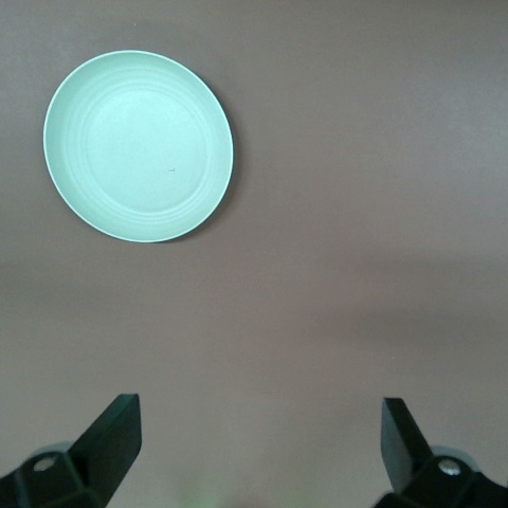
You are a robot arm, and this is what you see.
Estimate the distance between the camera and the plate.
About 51.0 centimetres.
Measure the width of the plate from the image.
About 22.6 centimetres.
